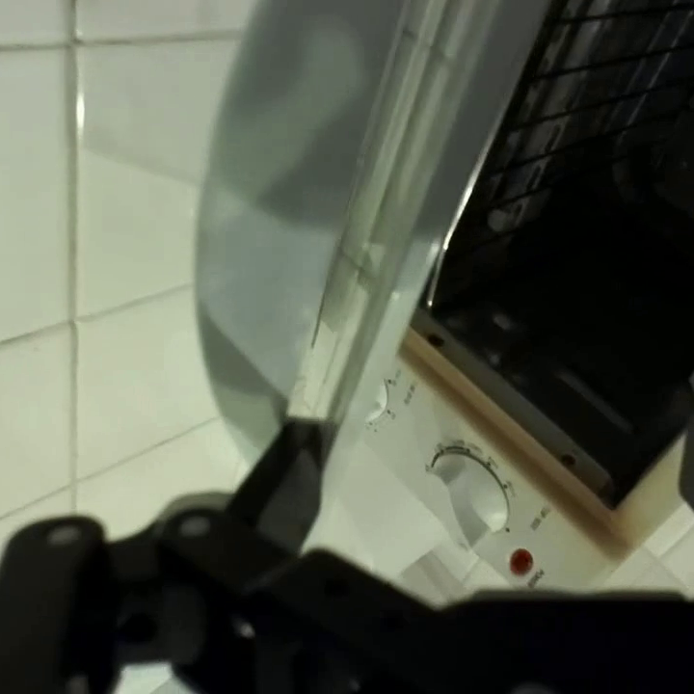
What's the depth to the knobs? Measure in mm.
roughly 296 mm
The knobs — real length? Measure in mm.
roughly 40 mm
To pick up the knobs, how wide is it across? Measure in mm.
roughly 22 mm
